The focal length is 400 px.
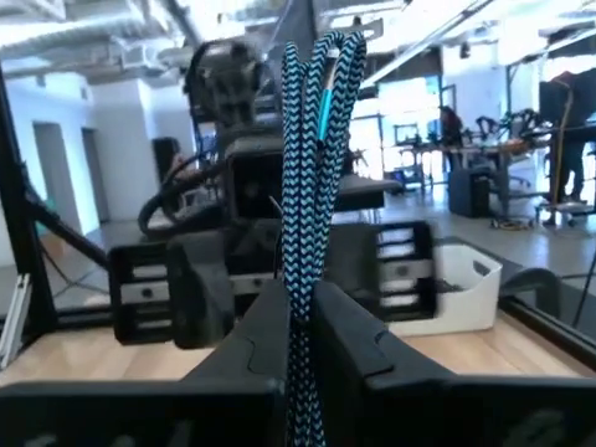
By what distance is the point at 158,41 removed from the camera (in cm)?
477.2

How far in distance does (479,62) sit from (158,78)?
12.667 ft

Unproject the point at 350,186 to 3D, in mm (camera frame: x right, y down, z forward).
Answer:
(137, -97, 1090)

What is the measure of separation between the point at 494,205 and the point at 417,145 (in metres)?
1.125

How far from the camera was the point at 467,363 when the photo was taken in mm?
471

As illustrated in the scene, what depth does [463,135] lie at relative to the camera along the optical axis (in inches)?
193.79

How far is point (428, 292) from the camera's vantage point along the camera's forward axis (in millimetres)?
229

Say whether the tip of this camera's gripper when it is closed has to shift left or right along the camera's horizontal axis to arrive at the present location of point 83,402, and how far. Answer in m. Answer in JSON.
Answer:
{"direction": "left", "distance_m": 0.019}

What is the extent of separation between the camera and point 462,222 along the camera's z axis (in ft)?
14.503

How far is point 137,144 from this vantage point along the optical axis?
16.151ft

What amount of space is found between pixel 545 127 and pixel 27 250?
442.7 centimetres

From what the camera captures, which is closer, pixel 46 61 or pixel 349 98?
pixel 349 98

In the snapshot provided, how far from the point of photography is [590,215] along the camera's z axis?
3.915 meters

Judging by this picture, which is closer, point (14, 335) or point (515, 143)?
point (14, 335)

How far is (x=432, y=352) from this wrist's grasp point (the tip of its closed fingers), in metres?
0.443

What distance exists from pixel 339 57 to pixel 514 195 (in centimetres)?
473.2

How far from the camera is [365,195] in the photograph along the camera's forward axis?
3.462 ft

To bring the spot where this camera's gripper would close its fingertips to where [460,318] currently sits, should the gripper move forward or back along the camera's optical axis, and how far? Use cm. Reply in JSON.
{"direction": "forward", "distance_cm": 42.8}

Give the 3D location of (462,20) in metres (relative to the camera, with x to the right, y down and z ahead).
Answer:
(1.818, -2.259, 4.653)

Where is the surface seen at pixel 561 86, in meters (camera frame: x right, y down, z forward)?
(2.350, -1.229, 3.819)

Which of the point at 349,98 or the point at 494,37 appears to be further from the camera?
the point at 494,37

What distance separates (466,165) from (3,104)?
477.3 centimetres

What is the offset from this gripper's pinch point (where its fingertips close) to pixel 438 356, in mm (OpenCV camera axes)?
(164, 138, 380)

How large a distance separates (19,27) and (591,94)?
17.953 feet

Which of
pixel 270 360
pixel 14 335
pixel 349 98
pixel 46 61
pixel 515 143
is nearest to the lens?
pixel 270 360

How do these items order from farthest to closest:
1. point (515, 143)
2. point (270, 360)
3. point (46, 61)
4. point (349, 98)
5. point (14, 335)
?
1. point (46, 61)
2. point (515, 143)
3. point (14, 335)
4. point (349, 98)
5. point (270, 360)

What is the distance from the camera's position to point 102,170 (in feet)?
16.008
